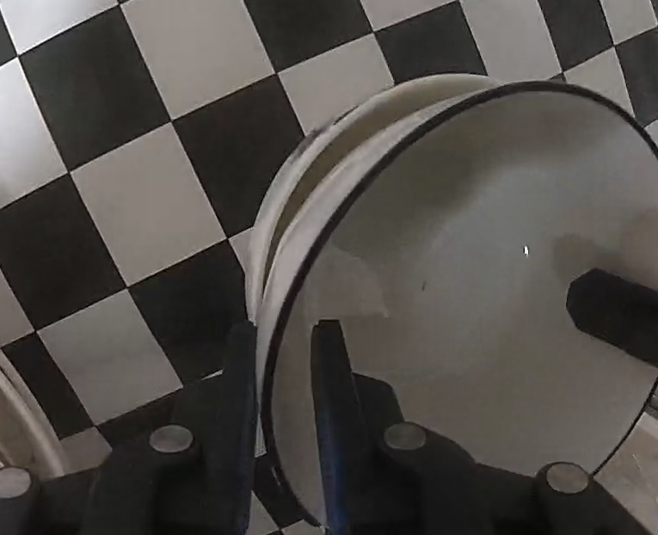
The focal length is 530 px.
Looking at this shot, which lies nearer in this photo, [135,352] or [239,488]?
[239,488]

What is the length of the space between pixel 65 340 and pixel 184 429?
108 millimetres

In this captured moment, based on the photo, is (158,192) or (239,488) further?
(158,192)

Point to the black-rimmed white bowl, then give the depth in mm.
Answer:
(483, 283), 172 mm

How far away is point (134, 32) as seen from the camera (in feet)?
0.493

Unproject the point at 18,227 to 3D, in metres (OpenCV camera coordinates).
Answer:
(-0.104, -0.011, 0.155)

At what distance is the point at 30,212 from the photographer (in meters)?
0.155

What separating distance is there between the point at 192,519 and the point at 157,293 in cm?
11.4

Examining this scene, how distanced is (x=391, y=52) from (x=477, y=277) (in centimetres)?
8.5

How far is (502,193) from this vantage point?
6.35 inches

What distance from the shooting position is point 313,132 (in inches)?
6.91

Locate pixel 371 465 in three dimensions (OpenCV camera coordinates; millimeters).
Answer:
(7, 33, 82)

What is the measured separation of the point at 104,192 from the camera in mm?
161

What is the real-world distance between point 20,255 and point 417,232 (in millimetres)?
132

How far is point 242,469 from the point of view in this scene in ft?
0.268

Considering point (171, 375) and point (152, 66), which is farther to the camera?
point (171, 375)

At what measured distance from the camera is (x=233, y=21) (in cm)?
15.9

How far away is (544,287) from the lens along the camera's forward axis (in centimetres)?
17.1
